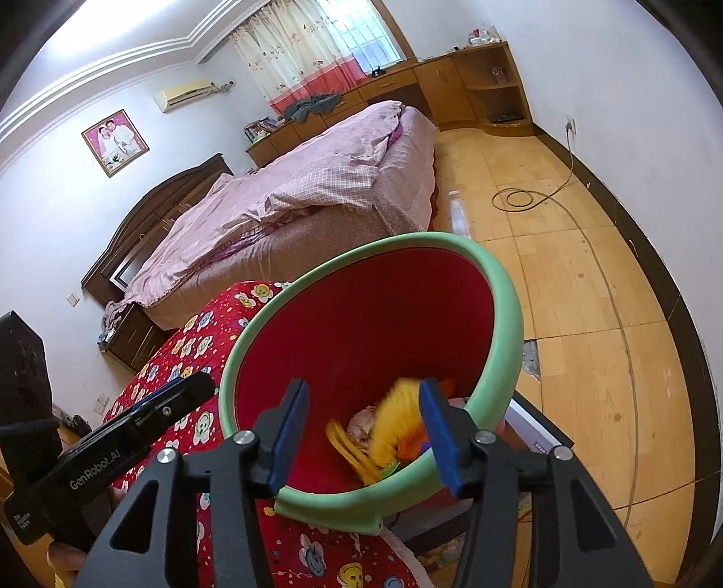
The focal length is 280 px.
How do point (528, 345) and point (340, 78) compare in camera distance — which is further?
point (340, 78)

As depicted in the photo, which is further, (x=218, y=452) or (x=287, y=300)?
(x=287, y=300)

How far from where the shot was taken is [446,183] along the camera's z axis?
4.941 ft

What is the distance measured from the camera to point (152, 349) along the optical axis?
157.8 cm

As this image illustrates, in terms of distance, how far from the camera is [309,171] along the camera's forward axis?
2.396 ft

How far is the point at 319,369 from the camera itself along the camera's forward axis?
1.040 ft

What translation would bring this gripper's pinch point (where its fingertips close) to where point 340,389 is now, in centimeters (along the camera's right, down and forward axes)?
(-2.9, 5.7, 21.2)

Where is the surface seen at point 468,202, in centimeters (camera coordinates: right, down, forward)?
(54.7, -57.5, 127.8)

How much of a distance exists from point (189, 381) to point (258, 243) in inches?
33.33

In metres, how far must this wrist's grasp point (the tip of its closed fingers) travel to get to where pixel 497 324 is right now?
0.07

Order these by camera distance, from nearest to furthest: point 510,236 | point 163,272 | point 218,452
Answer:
point 218,452 < point 510,236 < point 163,272

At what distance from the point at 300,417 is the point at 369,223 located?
26.60 inches

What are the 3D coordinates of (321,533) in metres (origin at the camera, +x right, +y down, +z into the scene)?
(-0.034, 0.181, 0.176)

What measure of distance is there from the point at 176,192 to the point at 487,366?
297.2 centimetres

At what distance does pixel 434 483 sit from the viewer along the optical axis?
10.8 centimetres

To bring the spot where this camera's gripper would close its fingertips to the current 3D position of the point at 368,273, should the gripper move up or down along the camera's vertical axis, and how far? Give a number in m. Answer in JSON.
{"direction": "up", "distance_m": 0.079}

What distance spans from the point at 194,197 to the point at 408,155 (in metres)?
2.29

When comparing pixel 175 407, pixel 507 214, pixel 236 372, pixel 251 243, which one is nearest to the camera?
pixel 175 407

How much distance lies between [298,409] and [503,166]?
6.036 feet

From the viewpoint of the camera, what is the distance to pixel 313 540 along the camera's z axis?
0.16 metres

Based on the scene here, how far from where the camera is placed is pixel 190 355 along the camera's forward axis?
34.8 cm

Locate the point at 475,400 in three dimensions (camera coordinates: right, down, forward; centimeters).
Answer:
(5.0, 3.9, 11.3)

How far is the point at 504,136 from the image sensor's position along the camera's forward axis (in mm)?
1682

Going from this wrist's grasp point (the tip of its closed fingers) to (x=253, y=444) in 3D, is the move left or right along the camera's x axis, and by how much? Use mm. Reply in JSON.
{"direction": "left", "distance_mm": 34}

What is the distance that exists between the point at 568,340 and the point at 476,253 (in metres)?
0.69

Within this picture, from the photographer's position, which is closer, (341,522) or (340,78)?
(341,522)

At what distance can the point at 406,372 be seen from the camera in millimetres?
363
